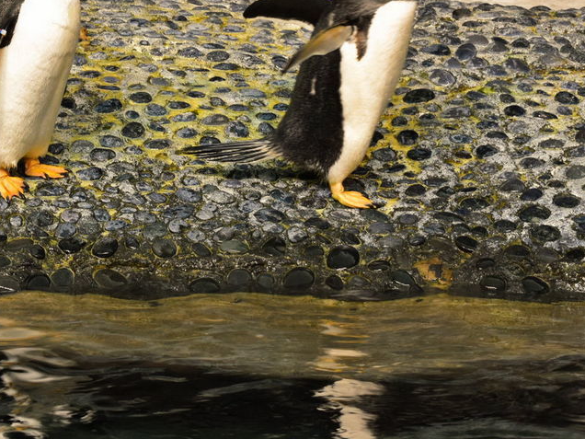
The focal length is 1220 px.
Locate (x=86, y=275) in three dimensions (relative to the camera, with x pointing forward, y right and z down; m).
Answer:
(4.31, -0.73, 0.20)

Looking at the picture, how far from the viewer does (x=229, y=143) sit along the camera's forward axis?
494 centimetres

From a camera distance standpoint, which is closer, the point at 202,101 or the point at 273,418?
the point at 273,418

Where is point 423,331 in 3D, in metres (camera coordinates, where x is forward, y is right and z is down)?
(3.76, 0.39, 0.34)

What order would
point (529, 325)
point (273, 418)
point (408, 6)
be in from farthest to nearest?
point (408, 6)
point (529, 325)
point (273, 418)

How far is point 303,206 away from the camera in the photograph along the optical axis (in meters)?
4.76

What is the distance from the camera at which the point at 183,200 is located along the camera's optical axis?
4.72 meters

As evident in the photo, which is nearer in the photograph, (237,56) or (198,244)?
(198,244)

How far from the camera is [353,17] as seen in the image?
4616 millimetres

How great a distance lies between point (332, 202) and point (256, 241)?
43cm

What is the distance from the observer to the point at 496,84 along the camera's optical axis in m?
5.75

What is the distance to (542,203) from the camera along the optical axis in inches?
189

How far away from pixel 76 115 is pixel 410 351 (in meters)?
2.36

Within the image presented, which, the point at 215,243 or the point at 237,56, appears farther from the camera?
the point at 237,56

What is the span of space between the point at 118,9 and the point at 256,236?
2.50 meters

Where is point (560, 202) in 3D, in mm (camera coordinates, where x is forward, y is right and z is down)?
(4810, 1030, -66)

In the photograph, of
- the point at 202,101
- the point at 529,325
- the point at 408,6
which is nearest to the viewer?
the point at 529,325

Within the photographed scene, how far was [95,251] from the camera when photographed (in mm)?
4406

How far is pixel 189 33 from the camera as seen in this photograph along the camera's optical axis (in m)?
6.25

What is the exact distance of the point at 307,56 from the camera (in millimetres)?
4551

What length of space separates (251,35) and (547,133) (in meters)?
1.75

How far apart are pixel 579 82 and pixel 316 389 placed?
3.22m

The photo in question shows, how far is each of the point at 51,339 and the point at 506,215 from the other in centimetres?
199
